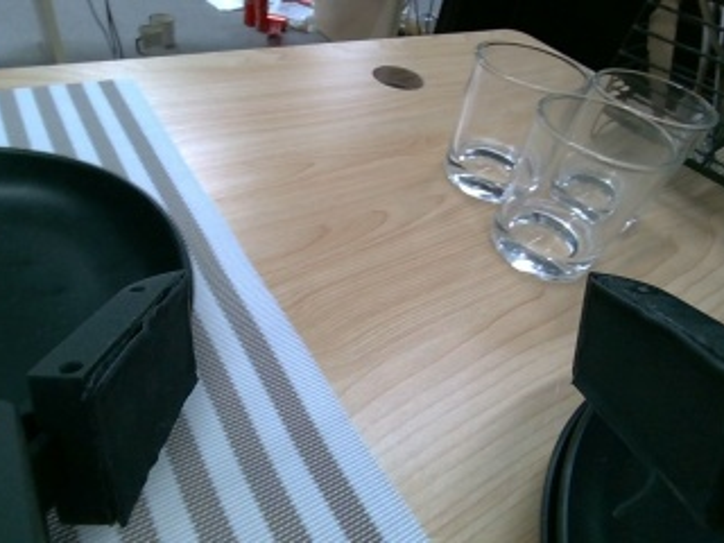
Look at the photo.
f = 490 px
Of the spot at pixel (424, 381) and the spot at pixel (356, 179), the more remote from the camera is the spot at pixel (356, 179).
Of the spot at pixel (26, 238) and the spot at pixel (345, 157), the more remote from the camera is the spot at pixel (345, 157).
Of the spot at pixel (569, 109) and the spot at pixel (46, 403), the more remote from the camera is the spot at pixel (569, 109).
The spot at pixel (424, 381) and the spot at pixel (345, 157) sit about 184 mm from each other.
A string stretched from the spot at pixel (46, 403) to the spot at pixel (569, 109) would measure 296 mm.
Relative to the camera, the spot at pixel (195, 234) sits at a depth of 268 mm.
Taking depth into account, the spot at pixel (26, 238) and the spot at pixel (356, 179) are 194 mm apart.
